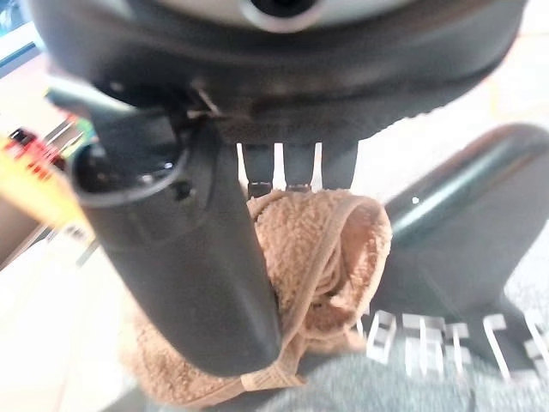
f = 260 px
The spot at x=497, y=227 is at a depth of 15.4 centimetres.
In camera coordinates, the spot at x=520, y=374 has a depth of 13.6 centimetres.
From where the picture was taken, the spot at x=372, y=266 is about 10.1 centimetres away.
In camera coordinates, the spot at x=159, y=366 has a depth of 12.0 centimetres.
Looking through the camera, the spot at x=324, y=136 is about 6.7 centimetres away.
